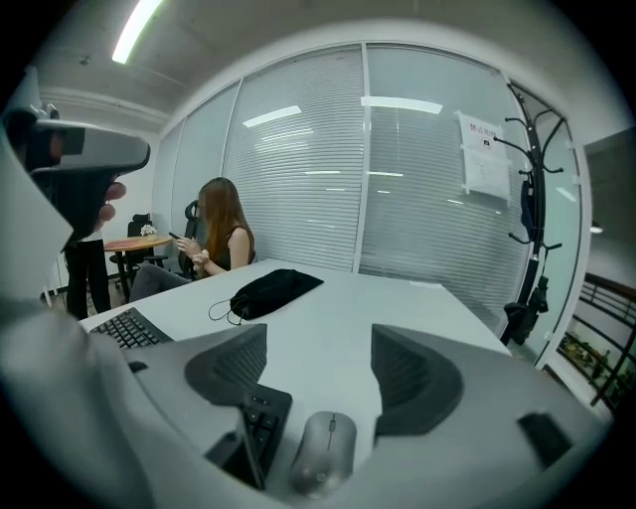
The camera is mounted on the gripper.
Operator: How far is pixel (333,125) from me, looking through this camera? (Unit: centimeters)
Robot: 68
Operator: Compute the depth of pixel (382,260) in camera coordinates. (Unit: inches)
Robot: 29
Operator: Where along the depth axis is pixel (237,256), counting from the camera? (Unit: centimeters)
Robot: 70
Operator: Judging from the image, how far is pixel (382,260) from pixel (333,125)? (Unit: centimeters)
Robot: 79
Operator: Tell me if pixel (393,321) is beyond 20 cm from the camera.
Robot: yes
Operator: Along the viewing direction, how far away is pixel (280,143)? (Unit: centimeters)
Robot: 80
